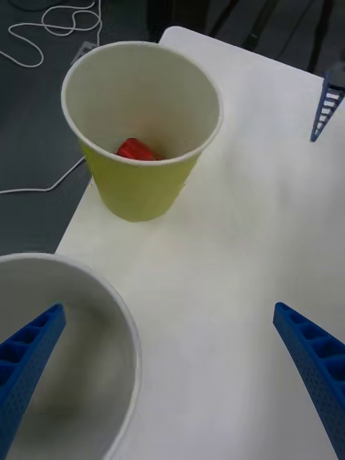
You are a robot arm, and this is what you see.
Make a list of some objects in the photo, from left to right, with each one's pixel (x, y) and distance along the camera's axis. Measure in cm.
1. red object: [131, 148]; 44.8 cm
2. yellow-green paper cup: [150, 93]; 46.8 cm

